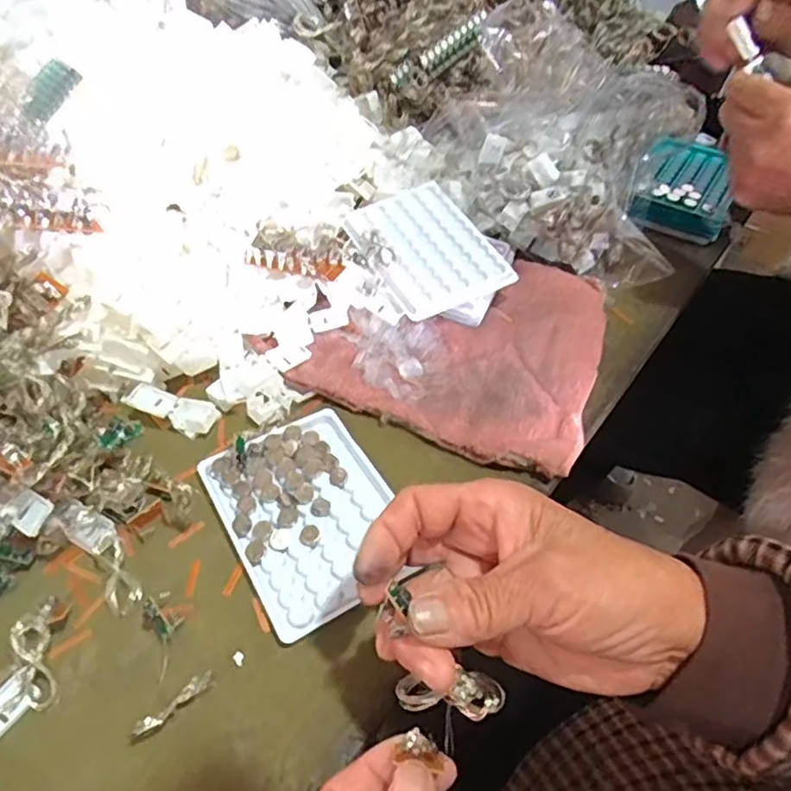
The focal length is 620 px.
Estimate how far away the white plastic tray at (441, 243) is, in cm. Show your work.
Edge pixels: (389, 196), (467, 304)
True size ≈ 10.6 cm
Size in the image = √((467 − 389)² + (304 − 196)²) = 133 px
Distance = focal length × true size ÷ size in the image = 620 × 10.6 ÷ 133 = 49.4 cm
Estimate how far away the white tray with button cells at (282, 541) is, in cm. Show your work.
Edge pixels: (266, 431), (352, 608)
True size ≈ 11.6 cm
Size in the image = √((352 − 266)² + (608 − 431)²) = 197 px
Distance = focal length × true size ÷ size in the image = 620 × 11.6 ÷ 197 = 36.5 cm
